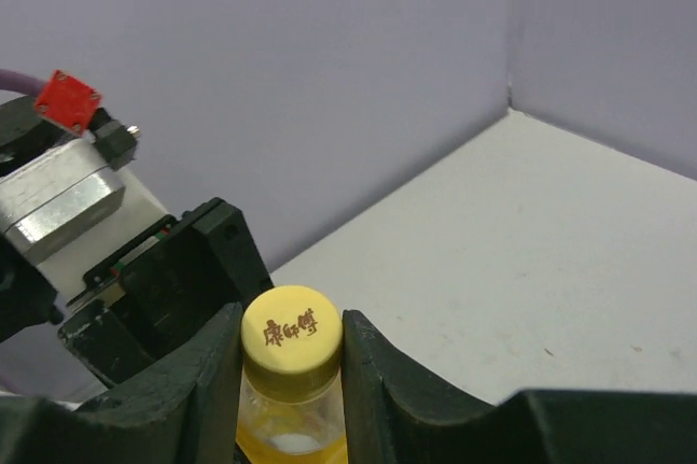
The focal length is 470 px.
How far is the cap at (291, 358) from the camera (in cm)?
13.3
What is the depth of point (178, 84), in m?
0.590
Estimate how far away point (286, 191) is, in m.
0.754
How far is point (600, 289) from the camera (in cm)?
59.9
